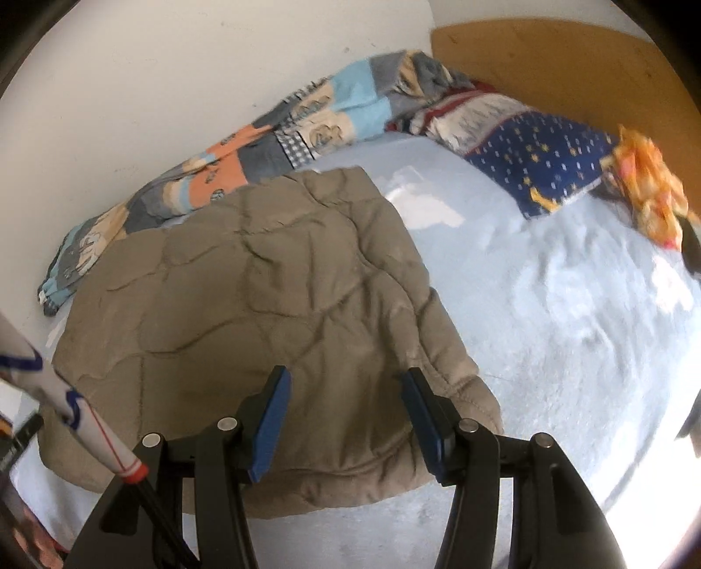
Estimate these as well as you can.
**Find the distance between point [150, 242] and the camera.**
23.4 cm.

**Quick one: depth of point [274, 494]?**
10.8 cm.

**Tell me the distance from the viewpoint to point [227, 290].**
17.2 cm.

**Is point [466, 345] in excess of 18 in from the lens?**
No.

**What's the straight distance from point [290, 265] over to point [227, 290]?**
4.7 cm.

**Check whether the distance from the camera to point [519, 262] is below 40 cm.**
Yes.

